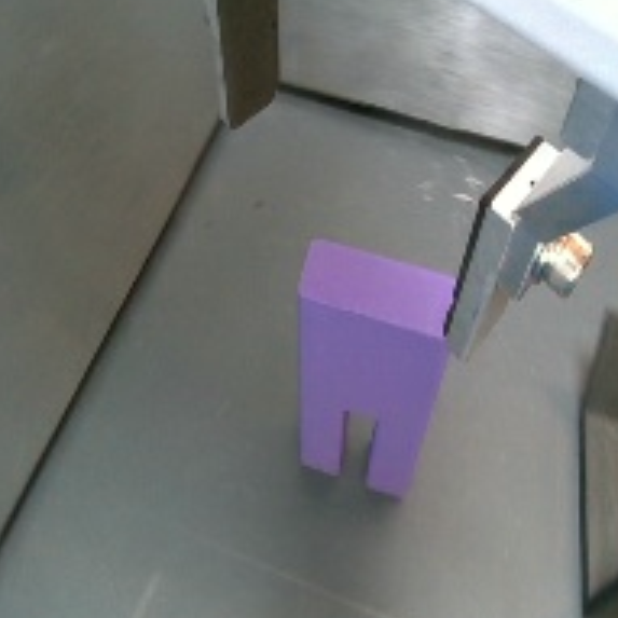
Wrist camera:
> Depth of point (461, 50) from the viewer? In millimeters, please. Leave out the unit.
348
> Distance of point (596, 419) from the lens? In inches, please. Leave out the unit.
10.0
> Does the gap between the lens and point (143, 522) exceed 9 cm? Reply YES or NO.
YES.
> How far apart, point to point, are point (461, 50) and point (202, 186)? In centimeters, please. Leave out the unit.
19.1
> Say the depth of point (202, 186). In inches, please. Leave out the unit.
13.2
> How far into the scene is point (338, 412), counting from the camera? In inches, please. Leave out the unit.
8.2
